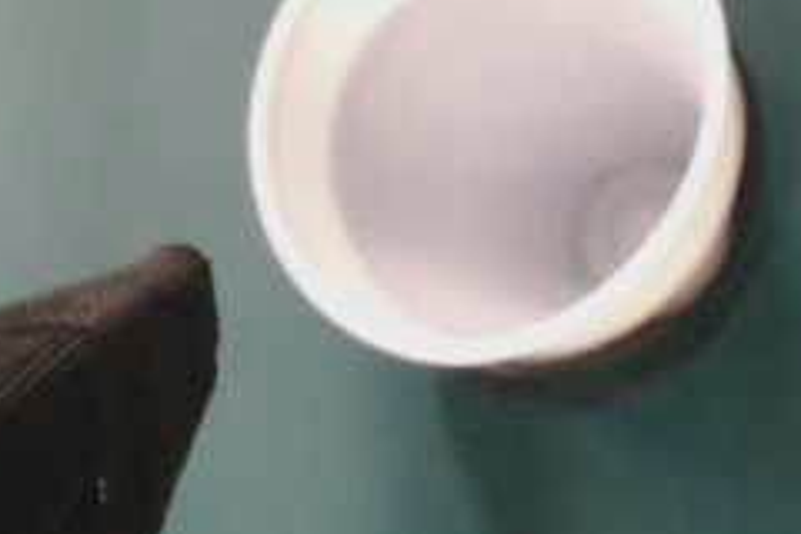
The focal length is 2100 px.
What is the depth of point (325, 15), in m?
0.330
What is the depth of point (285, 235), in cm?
31.4
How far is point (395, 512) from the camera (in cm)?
39.0
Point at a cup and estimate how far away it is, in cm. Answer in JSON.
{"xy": [495, 108], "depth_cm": 36.5}
